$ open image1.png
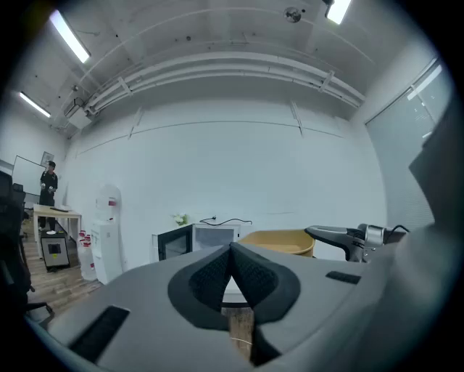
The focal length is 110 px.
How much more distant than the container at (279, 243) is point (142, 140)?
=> 114.4 cm
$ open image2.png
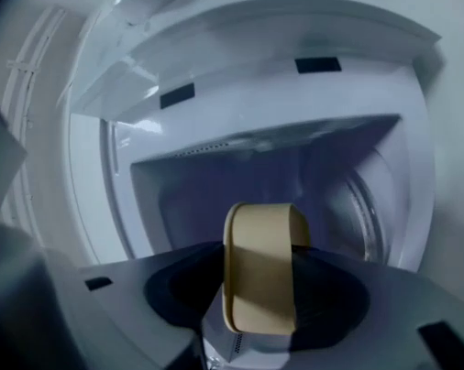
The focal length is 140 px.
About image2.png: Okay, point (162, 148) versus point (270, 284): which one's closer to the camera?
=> point (270, 284)
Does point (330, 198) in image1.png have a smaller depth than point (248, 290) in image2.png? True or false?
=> false
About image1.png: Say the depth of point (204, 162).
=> 124.6 cm
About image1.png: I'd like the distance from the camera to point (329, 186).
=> 118.8 cm
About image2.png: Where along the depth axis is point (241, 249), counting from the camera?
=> 9.1 cm
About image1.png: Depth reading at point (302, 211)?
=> 111.1 cm
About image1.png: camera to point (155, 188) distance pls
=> 118.3 cm
